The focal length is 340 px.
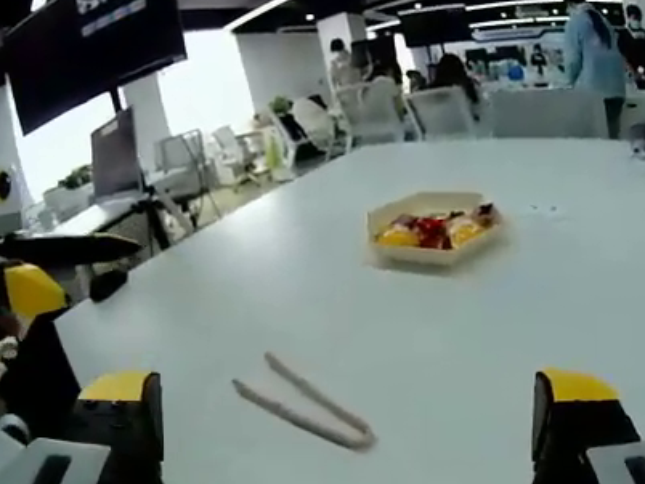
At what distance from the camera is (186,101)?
15.635 feet

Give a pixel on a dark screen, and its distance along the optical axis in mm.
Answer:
[95, 31], 608 mm

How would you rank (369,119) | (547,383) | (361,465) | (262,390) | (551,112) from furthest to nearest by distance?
1. (369,119)
2. (551,112)
3. (262,390)
4. (361,465)
5. (547,383)

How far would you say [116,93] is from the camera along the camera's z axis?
80.1cm

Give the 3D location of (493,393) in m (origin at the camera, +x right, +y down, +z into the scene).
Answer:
(0.131, 0.123, 0.225)

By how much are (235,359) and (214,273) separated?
23.5cm

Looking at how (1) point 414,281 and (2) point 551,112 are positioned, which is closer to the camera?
(1) point 414,281

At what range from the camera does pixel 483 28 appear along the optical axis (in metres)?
4.827

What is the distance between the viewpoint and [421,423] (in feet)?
0.731

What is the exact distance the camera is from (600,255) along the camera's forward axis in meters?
0.320

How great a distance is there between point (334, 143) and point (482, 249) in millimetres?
2653

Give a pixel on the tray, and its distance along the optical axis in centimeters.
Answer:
(435, 228), 44.8 centimeters

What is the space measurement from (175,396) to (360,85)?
2.390m

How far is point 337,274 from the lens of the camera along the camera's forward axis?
1.494 ft

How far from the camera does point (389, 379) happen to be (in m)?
0.274

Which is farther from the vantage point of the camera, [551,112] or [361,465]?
[551,112]

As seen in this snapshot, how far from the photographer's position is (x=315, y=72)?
6092 millimetres

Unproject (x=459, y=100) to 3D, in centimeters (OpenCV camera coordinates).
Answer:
(77.7, -80.8, 170.6)

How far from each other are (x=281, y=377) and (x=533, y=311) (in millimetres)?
256
